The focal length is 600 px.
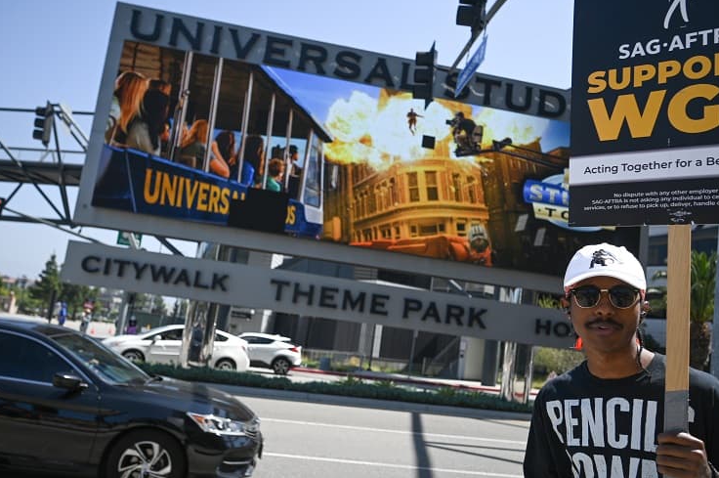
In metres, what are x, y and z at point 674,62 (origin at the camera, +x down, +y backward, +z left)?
(-0.68, -2.28, -1.21)

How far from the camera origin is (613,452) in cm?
210

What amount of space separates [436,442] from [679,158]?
9150 millimetres

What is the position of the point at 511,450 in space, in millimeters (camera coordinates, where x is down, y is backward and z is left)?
(3761, -10584, -2709)

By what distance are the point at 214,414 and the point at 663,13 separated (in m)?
5.23

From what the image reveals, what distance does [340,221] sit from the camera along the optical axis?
62.8 feet

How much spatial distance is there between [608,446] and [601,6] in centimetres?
177

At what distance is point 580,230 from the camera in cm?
2067

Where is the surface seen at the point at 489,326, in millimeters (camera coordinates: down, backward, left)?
(2883, -19500, -4279)

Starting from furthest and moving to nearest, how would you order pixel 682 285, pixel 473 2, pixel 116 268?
pixel 116 268
pixel 473 2
pixel 682 285

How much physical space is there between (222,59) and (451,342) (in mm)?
24418

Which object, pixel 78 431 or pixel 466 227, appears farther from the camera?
pixel 466 227

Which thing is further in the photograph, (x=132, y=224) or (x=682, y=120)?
(x=132, y=224)

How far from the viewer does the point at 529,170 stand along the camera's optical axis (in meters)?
20.3

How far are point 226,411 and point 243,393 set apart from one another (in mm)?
10074

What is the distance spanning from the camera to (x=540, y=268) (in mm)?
20059

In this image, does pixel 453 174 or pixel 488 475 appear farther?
pixel 453 174

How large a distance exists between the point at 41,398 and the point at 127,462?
102cm

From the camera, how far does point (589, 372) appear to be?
7.46ft

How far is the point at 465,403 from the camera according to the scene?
17.6 meters

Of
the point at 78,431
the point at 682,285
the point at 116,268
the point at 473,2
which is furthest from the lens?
the point at 116,268

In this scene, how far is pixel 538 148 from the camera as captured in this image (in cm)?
2044

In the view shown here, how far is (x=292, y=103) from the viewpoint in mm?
19123
